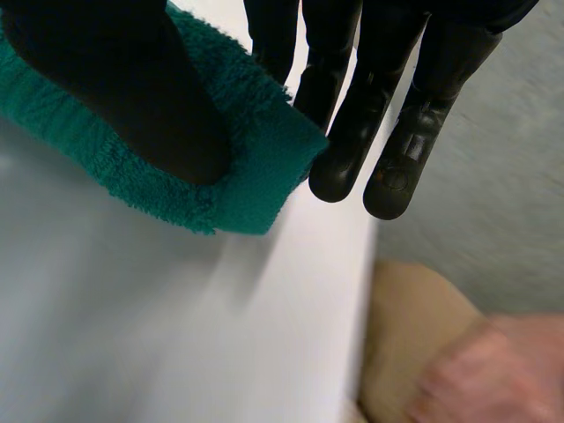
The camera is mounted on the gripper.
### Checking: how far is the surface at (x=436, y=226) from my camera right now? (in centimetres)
75.1

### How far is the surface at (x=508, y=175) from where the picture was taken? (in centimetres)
62.6

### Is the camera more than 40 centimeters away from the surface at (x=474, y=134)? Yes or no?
yes

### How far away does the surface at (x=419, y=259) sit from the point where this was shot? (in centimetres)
84.0

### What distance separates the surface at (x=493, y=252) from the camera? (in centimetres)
74.8

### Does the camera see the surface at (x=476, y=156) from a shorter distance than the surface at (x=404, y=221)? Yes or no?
yes

